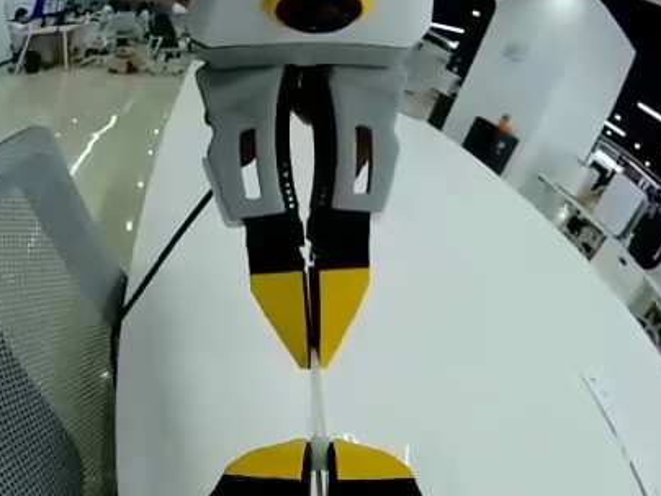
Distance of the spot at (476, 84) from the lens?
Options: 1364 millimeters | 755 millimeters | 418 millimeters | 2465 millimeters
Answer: 2465 millimeters
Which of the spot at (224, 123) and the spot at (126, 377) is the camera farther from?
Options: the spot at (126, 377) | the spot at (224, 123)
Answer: the spot at (126, 377)
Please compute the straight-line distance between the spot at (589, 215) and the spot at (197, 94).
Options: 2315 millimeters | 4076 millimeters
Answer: 2315 millimeters
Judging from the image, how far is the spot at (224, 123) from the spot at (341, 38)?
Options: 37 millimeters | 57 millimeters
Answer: 57 millimeters
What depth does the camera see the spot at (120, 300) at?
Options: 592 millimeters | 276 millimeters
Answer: 276 millimeters
